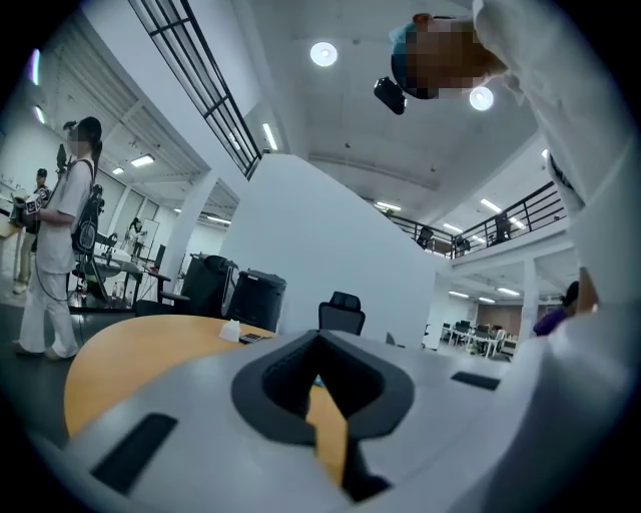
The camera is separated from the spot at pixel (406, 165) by 4.59 meters.
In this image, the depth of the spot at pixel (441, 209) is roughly 5.28 meters.
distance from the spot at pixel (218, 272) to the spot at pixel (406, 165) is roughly 6.28 meters
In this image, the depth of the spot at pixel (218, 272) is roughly 1.28 meters.
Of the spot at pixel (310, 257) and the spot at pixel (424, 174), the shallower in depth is the spot at pixel (310, 257).
